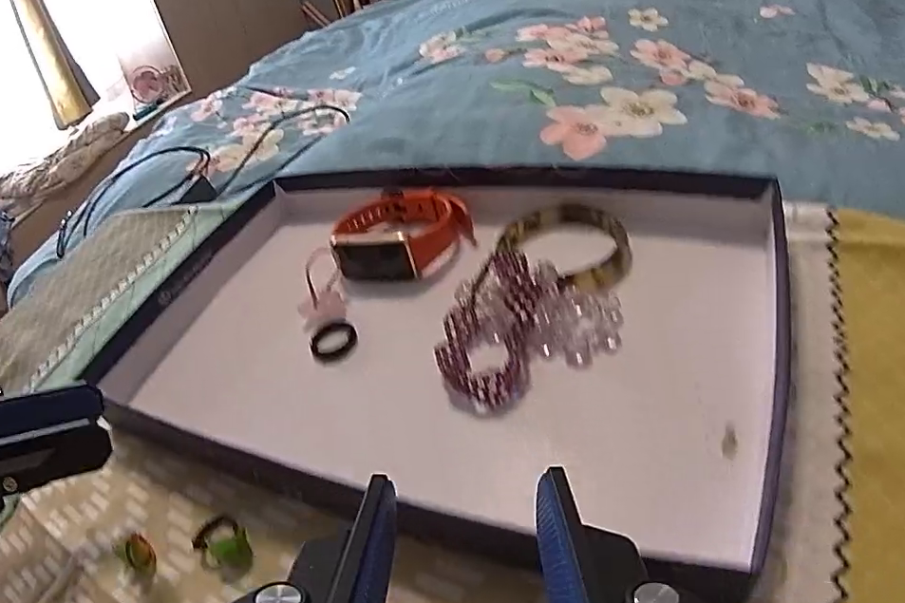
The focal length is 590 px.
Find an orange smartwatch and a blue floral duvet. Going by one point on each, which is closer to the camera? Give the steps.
Orange smartwatch: pixel (377, 245), depth ≈ 27.2 cm
Blue floral duvet: pixel (725, 35), depth ≈ 70.5 cm
Comparison: 27.2 < 70.5
Closer to the camera: orange smartwatch
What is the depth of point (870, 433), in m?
0.163
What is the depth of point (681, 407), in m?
0.194
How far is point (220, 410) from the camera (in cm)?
25.1
